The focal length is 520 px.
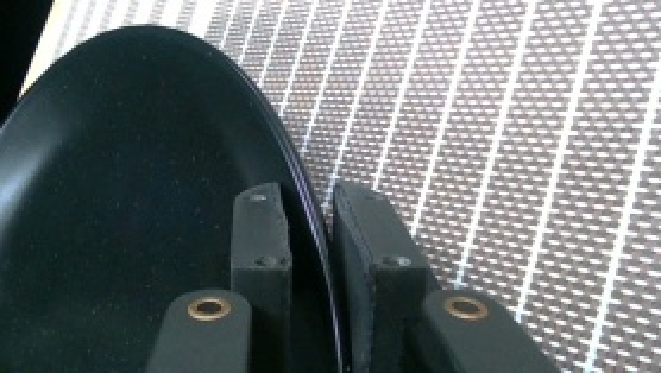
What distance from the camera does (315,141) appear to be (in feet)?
0.468

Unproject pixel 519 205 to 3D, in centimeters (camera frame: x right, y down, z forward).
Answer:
(3.7, 0.4, 10.8)

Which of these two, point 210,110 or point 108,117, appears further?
point 108,117

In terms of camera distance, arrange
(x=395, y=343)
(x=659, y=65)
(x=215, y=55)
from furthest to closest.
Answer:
(x=215, y=55) → (x=659, y=65) → (x=395, y=343)

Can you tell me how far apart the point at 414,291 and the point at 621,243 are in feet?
0.148

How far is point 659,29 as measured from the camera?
10.3cm

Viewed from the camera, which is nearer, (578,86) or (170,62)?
(578,86)

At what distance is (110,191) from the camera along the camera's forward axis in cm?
17.4

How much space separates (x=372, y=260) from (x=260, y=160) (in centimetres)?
5.1

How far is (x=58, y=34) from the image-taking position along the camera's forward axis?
0.272 meters

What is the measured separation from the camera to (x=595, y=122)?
10.4 centimetres

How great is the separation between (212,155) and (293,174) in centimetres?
4.9

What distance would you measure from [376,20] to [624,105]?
0.213 ft

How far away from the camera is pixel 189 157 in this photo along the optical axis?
0.151 m

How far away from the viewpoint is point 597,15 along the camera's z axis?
0.361 ft

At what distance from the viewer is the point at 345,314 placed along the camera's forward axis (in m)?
0.084

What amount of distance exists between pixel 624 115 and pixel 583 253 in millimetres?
27

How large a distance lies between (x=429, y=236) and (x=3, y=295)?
17.4 centimetres

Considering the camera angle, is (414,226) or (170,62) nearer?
(414,226)

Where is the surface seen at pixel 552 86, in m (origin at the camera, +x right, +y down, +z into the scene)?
(0.044, -0.020, 0.111)

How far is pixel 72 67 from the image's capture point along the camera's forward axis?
0.183 metres

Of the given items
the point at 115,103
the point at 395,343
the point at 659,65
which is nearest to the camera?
the point at 395,343

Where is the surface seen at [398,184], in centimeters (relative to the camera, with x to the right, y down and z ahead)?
(1.5, -0.1, 12.4)
